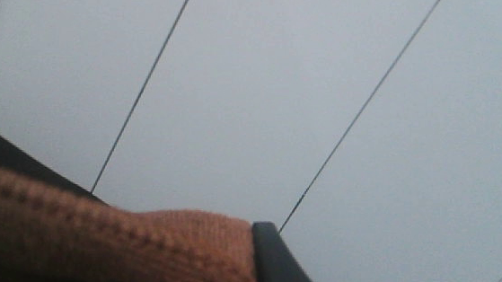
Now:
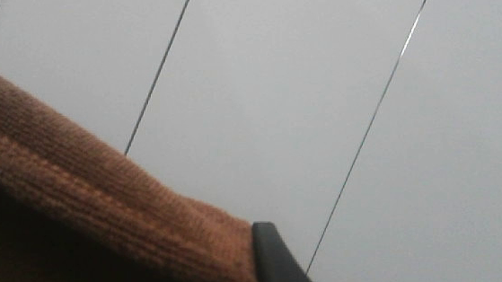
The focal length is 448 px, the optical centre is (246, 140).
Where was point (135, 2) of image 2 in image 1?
out of view
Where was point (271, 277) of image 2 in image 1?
on the gripper
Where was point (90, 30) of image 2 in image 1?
out of view
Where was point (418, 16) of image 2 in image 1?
out of view
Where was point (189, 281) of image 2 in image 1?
on the gripper
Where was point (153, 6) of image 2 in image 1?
out of view
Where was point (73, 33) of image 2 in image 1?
out of view
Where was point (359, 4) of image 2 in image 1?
out of view
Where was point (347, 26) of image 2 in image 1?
out of view
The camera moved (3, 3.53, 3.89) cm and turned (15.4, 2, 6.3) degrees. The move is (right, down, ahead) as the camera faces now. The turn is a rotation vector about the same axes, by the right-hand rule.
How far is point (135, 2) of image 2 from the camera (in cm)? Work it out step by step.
In image 1: out of view, so can't triangulate
Depth ≈ 75.9 cm
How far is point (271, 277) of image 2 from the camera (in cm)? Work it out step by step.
In image 1: it moves with the camera, so can't triangulate
Depth ≈ 8.9 cm
